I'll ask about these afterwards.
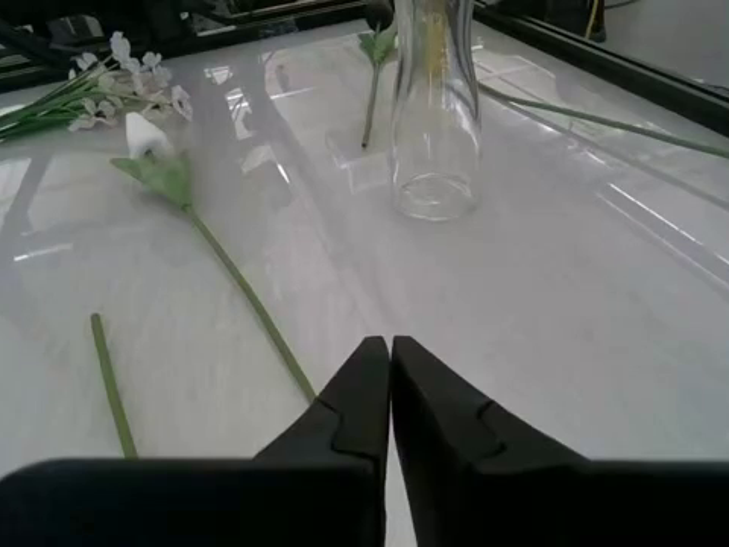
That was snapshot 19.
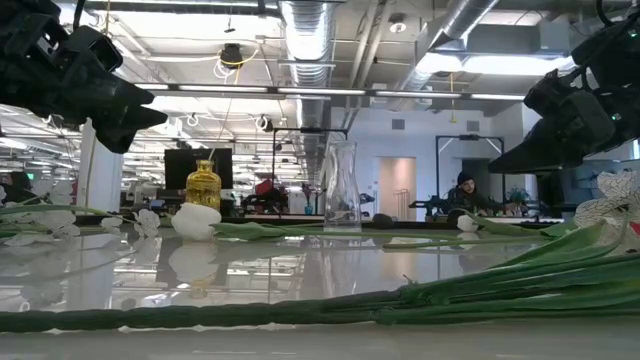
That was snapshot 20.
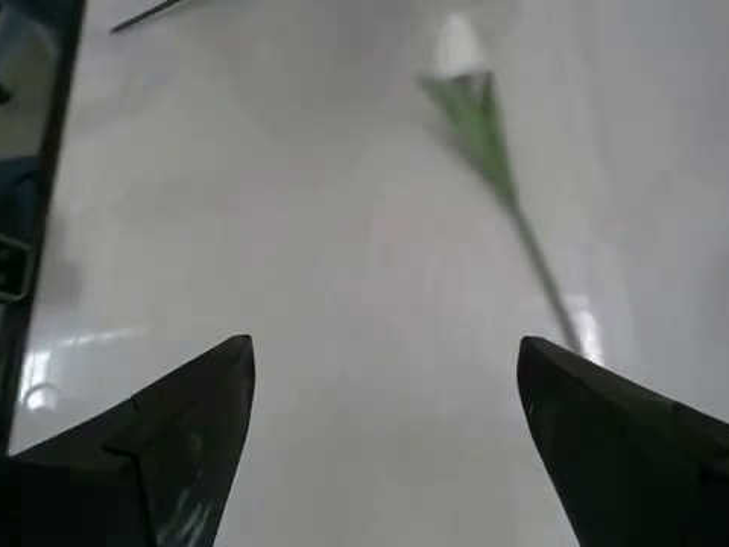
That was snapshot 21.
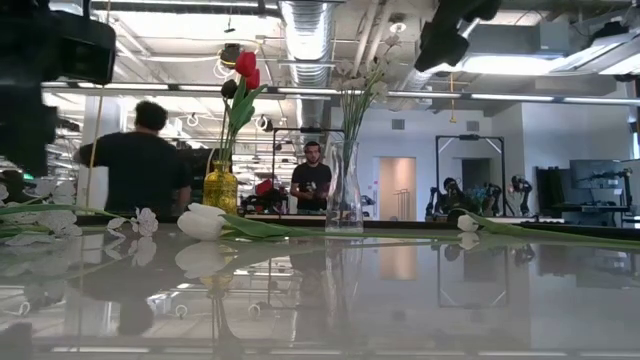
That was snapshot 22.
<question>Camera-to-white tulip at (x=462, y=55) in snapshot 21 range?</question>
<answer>Roughly 32.1 cm.</answer>
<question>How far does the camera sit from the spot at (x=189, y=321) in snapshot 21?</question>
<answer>Roughly 34.1 cm.</answer>
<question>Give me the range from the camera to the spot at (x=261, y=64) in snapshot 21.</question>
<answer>Roughly 38.7 cm.</answer>
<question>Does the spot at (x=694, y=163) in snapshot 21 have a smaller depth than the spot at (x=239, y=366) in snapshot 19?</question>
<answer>No.</answer>
